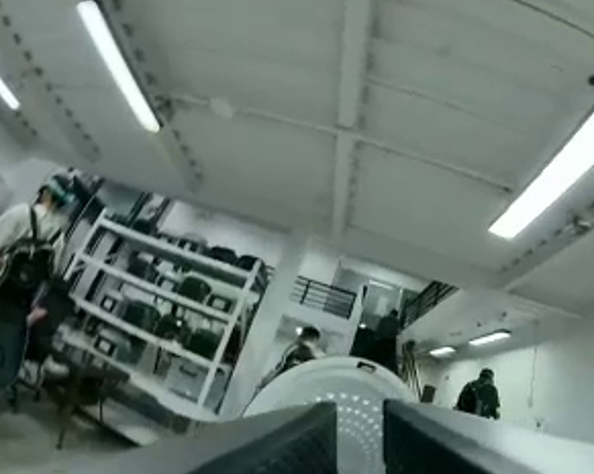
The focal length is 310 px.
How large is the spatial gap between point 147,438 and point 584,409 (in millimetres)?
4234

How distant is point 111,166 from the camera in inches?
167.44

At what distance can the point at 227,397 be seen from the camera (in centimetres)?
257.2

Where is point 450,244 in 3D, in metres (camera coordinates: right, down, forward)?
(1.540, 0.063, 2.873)

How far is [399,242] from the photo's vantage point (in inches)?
126.09

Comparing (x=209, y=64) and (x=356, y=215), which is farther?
(x=356, y=215)

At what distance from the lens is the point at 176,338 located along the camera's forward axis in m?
2.625

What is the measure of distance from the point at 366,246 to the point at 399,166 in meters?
1.139

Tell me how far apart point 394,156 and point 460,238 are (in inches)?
45.61

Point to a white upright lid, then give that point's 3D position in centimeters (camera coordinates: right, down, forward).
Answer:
(331, 374), at (4.0, 17.2, 36.3)

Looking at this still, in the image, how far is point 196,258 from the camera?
2.864 meters

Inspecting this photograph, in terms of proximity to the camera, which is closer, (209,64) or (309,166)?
(209,64)

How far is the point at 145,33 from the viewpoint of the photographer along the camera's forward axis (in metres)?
2.072

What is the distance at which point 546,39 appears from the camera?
1075 mm

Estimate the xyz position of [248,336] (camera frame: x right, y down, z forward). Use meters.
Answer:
(-0.480, 0.934, 2.876)

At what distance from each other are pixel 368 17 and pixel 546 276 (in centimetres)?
296.2

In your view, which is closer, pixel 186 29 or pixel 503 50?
pixel 503 50

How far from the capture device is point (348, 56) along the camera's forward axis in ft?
4.817
